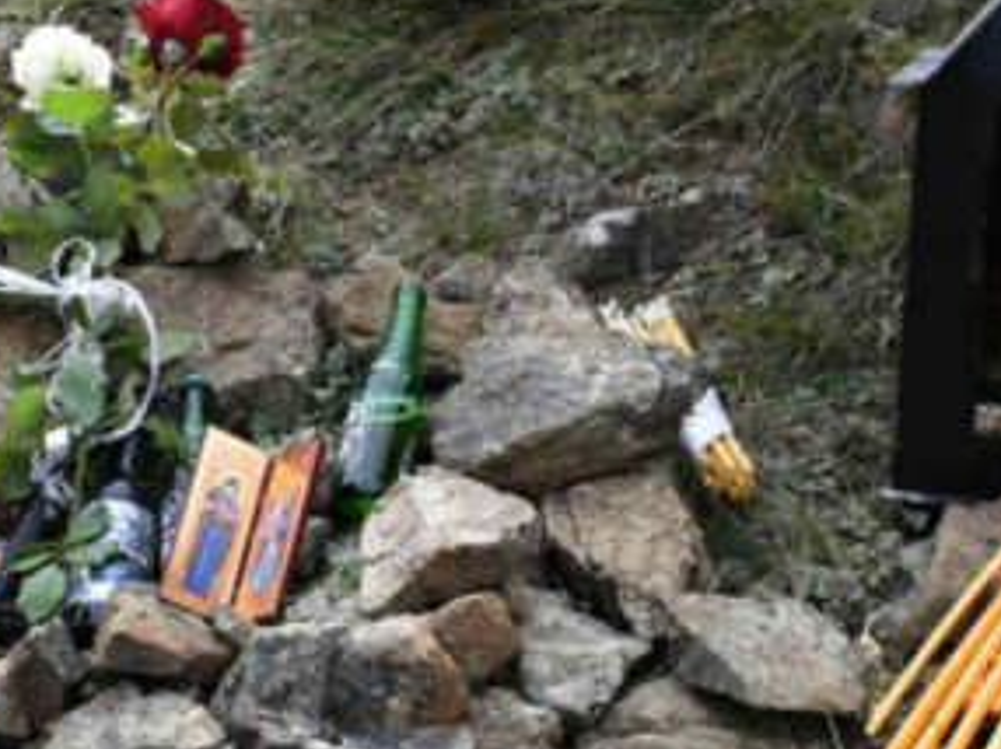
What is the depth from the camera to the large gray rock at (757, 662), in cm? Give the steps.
Opposite edges: (672, 646), (867, 661)
Physical span across the view ≈ 26.8 cm
Span in pixels = √((867 − 672)² + (661 − 646)²) = 196 px
Focal length ≈ 2130 px
Depth = focal length × physical span / span in pixels = 2130 × 26.8 / 196 = 291.2 cm
